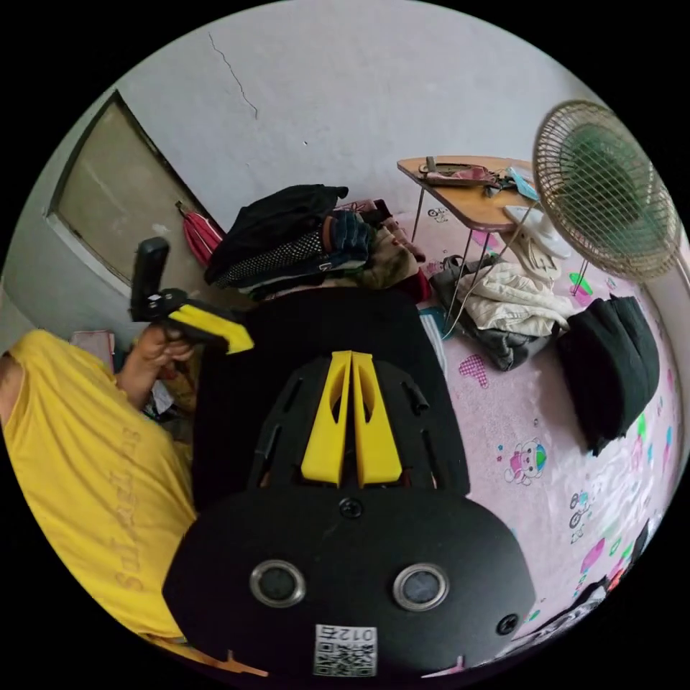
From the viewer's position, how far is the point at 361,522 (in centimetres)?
4.1

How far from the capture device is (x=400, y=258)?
24.00 inches

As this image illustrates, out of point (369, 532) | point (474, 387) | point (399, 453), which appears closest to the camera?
point (369, 532)

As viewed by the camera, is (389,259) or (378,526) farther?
(389,259)

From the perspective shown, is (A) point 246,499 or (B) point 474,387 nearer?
(A) point 246,499

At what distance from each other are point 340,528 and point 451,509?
3.1cm

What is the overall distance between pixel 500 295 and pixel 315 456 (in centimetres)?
73.7

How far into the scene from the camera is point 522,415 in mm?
518

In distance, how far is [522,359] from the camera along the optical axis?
0.535m

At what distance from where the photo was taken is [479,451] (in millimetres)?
521

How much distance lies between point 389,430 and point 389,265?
0.646m

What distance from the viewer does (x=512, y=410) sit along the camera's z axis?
21.16 inches

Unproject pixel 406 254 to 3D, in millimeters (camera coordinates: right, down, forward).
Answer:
(199, -317, 603)

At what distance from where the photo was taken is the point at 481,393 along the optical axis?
0.589 meters

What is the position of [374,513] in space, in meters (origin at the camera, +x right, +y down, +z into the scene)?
(0.008, 0.042, 0.042)

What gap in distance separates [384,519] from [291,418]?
50 millimetres

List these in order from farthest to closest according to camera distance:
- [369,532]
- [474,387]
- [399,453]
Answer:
[474,387] → [399,453] → [369,532]

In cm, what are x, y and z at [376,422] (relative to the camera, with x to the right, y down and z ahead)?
(1.2, 2.7, 7.5)

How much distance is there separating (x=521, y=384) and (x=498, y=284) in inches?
14.43

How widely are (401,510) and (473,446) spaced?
683mm

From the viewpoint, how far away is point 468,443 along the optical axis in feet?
1.773

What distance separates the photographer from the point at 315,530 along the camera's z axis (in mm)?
39

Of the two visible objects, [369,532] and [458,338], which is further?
[458,338]
